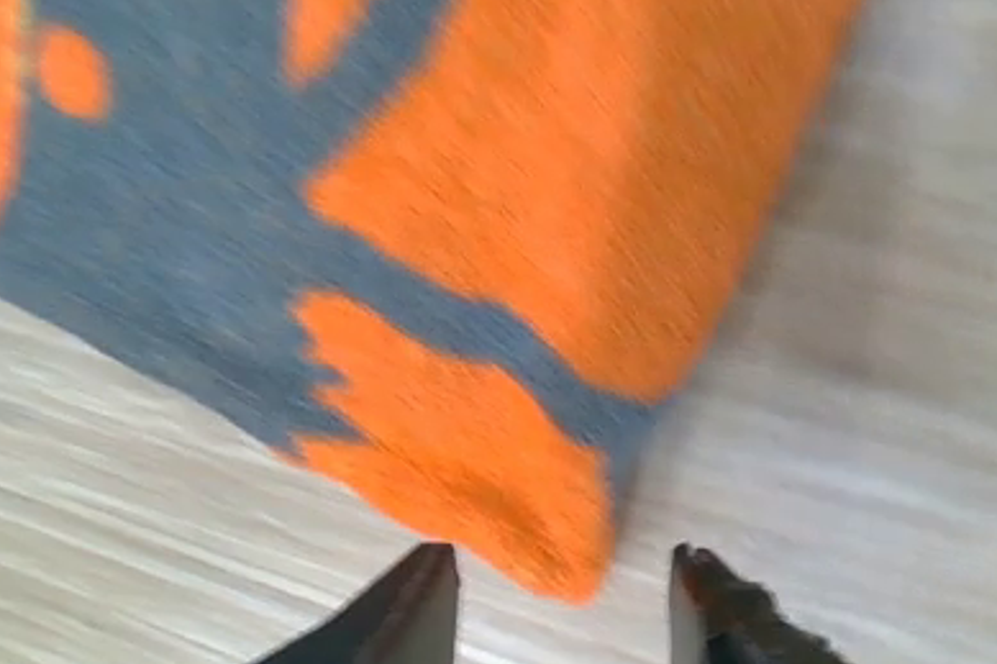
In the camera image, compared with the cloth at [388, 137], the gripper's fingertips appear lower.
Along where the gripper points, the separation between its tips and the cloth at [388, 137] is 72 mm.
